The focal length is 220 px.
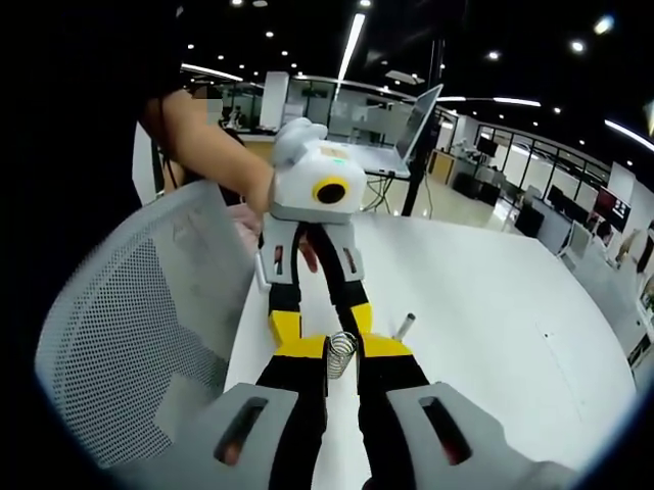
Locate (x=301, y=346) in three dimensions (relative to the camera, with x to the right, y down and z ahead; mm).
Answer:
(-16, 49, 93)

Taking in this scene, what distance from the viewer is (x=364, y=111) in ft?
15.75

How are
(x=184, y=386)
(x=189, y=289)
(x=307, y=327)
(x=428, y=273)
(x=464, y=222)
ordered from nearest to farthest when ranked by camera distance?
(x=184, y=386) → (x=189, y=289) → (x=307, y=327) → (x=428, y=273) → (x=464, y=222)

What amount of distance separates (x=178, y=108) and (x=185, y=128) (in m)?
0.04

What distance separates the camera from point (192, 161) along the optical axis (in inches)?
8.88

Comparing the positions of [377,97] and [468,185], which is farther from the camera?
[377,97]

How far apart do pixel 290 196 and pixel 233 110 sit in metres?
6.08

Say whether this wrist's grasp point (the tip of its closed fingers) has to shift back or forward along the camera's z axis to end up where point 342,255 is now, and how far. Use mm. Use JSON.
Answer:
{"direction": "forward", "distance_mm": 67}

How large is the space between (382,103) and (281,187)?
5.92m

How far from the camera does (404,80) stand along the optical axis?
4222mm

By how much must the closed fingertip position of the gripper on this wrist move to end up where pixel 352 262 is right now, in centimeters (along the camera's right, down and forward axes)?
(1.1, -4.3, 6.8)

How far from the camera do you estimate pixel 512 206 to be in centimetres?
372.4

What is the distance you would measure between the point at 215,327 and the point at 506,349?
0.47 metres

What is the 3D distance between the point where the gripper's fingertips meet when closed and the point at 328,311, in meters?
0.19

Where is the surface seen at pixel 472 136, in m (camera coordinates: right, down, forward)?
(4.006, -3.088, 4.847)

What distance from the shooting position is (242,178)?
0.23m

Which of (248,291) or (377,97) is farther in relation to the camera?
(377,97)

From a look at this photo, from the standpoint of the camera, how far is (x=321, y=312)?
0.30 m

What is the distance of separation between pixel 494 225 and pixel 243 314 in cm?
407.3

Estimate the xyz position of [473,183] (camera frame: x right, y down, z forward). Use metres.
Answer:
(3.123, -1.327, 4.055)

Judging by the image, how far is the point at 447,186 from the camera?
4.49 metres

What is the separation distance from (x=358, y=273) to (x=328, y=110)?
572.8 centimetres

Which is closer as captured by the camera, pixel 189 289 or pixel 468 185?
pixel 189 289

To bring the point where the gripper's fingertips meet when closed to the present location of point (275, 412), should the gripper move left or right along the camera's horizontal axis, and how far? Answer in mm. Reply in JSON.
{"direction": "left", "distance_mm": 21}

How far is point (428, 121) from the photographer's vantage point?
1.793ft

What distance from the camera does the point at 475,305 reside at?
13.74 inches

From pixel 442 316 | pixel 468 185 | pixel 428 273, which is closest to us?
pixel 442 316
